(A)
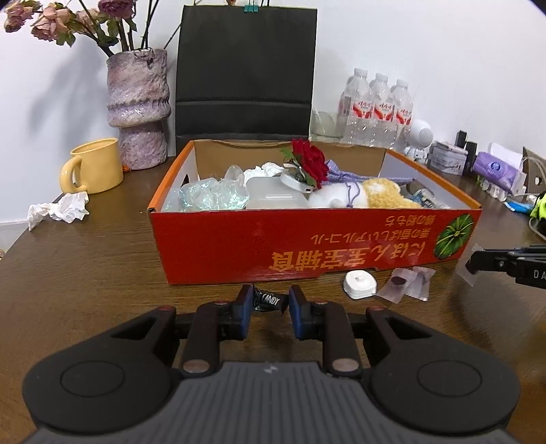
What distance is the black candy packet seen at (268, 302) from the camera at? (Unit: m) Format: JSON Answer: {"answer_m": 0.152}
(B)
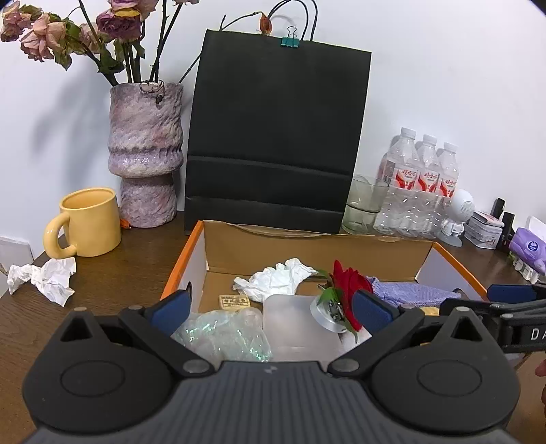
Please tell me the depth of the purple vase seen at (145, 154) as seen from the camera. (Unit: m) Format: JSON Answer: {"answer_m": 0.333}
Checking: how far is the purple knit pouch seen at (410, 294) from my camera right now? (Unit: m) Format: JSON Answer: {"answer_m": 0.245}
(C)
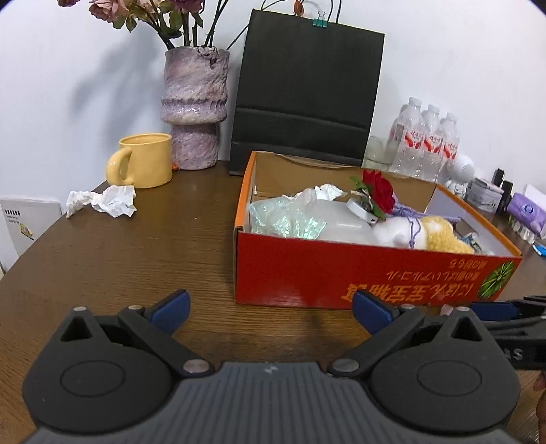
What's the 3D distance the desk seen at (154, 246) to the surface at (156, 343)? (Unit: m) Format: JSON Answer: {"answer_m": 0.205}
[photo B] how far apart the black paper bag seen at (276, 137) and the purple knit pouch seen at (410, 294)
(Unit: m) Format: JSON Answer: {"answer_m": 0.269}
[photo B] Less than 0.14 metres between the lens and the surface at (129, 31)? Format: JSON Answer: {"answer": false}
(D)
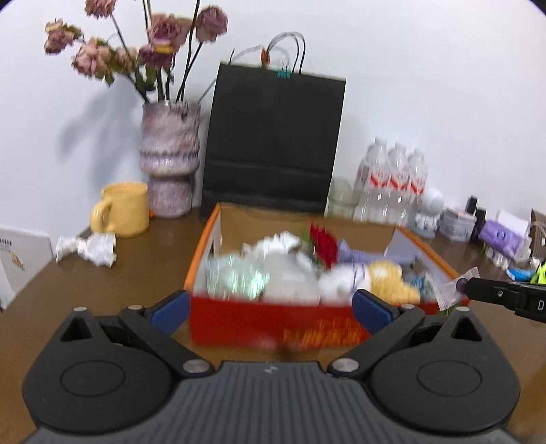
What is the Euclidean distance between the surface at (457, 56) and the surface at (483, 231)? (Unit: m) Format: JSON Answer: {"answer_m": 0.526}
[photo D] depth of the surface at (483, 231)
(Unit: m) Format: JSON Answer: {"answer_m": 0.533}
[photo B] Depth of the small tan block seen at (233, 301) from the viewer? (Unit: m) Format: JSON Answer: {"answer_m": 0.253}
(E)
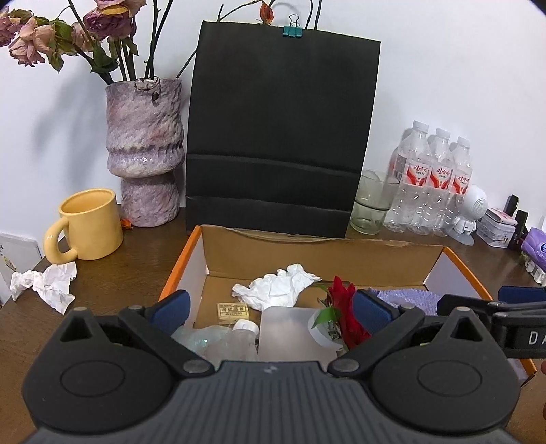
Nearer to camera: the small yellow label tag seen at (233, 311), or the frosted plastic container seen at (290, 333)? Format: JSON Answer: {"answer": "frosted plastic container"}
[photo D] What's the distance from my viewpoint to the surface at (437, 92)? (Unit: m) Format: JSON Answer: {"answer_m": 0.522}
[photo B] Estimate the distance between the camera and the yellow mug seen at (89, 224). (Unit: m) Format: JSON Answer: {"answer_m": 0.279}
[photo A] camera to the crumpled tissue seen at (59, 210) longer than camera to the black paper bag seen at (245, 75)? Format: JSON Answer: {"answer": false}
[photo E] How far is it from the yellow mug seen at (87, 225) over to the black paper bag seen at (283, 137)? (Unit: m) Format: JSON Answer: {"answer_m": 0.291}
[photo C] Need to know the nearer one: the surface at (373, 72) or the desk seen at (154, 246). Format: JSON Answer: {"answer": "desk seen at (154, 246)"}
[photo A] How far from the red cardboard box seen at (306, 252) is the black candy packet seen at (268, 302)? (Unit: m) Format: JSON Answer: {"answer_m": 0.058}
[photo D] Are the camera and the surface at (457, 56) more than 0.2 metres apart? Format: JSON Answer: {"answer": true}
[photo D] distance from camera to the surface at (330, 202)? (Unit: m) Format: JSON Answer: {"answer_m": 0.585}
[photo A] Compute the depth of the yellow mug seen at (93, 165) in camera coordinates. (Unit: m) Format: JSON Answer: {"answer_m": 0.327}
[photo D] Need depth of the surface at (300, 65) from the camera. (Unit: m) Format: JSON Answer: {"answer_m": 0.490}
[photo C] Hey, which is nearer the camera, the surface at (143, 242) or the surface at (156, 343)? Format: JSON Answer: {"answer": "surface at (156, 343)"}
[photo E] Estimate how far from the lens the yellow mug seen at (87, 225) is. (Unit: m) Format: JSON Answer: {"answer_m": 0.274}
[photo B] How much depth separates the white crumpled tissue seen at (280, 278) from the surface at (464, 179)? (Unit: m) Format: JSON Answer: {"answer_m": 0.235}
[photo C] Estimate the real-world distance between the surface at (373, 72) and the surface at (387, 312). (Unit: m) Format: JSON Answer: {"answer_m": 0.438}
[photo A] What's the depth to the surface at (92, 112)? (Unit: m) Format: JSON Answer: {"answer_m": 0.447}
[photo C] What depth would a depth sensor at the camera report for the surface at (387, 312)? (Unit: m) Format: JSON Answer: {"answer_m": 0.098}
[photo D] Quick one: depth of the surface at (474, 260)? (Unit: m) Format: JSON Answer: {"answer_m": 0.501}
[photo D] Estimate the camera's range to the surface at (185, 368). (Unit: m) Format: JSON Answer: {"answer_m": 0.057}
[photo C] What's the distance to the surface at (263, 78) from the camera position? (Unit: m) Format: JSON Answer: {"answer_m": 0.387}
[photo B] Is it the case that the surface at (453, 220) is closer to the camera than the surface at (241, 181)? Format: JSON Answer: {"answer": false}
